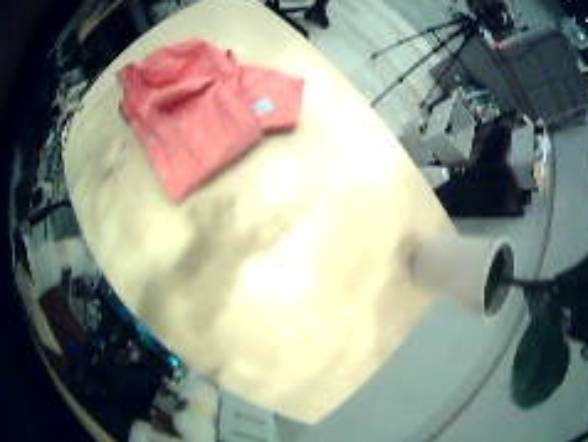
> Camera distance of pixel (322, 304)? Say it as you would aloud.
Three hundred eighty-eight millimetres
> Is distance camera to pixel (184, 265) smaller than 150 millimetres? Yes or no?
No
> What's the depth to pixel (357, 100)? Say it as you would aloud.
Three hundred eighty-five millimetres
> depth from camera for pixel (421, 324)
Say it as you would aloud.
Seven hundred thirty-two millimetres
